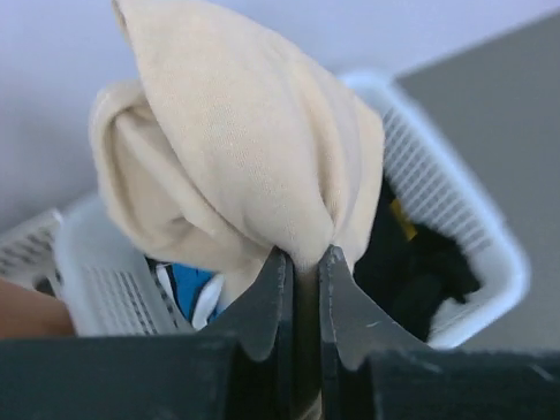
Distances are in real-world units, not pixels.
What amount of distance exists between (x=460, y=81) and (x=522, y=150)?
124mm

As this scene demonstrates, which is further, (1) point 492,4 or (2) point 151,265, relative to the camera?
(1) point 492,4

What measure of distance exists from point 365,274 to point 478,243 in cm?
11.1

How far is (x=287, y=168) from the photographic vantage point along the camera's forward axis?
12.7cm

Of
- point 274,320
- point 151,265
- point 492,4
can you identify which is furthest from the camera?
point 492,4

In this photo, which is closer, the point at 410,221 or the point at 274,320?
the point at 274,320

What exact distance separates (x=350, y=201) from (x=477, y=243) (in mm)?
313

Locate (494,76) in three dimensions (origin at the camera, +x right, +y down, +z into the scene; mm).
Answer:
(290, -181, 586)

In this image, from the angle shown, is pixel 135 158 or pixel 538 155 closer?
pixel 135 158

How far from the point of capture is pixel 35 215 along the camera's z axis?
0.48 meters

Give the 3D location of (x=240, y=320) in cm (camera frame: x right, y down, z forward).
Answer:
(-0.7, 2.1, 8.7)

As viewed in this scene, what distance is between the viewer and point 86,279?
407 millimetres

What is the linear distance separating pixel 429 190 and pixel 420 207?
0.02m

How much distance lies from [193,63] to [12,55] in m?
0.25

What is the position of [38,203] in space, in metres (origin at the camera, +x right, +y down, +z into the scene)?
(-0.244, -0.007, 0.467)

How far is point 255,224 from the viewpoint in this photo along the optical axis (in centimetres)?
13.1

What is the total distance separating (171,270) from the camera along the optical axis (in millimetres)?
469

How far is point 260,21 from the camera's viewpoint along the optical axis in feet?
1.27

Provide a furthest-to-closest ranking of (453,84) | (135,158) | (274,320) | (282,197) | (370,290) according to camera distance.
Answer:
(453,84)
(370,290)
(135,158)
(282,197)
(274,320)

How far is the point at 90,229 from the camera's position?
425mm

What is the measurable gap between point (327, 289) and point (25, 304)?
11.70 inches

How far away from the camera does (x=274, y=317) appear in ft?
0.29

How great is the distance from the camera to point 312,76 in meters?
0.14
